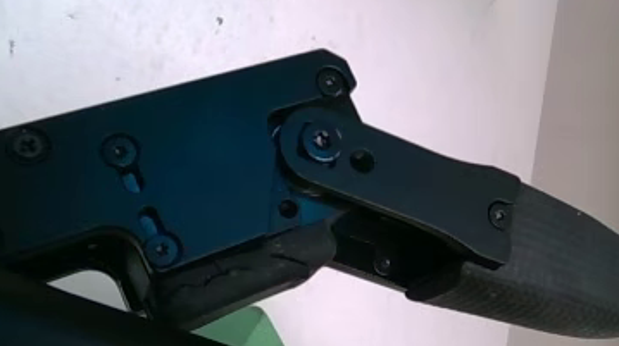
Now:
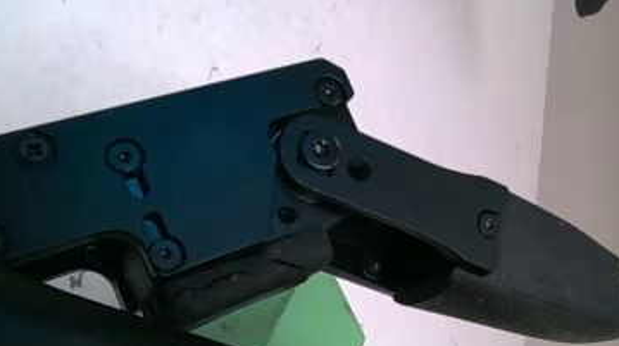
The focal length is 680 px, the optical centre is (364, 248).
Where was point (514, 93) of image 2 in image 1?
[507, 131]
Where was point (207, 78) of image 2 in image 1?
hidden
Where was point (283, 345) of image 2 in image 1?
out of view
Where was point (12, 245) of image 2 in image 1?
on the gripper
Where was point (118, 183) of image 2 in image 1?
on the gripper
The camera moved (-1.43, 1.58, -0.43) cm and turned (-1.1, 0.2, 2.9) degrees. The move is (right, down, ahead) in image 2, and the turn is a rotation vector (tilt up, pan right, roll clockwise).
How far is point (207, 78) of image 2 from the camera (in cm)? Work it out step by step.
Match in image 1: hidden, so can't triangulate
Depth ≈ 22.0 cm
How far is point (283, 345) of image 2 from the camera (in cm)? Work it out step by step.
Match in image 1: out of view, so can't triangulate
Depth ≈ 19.4 cm
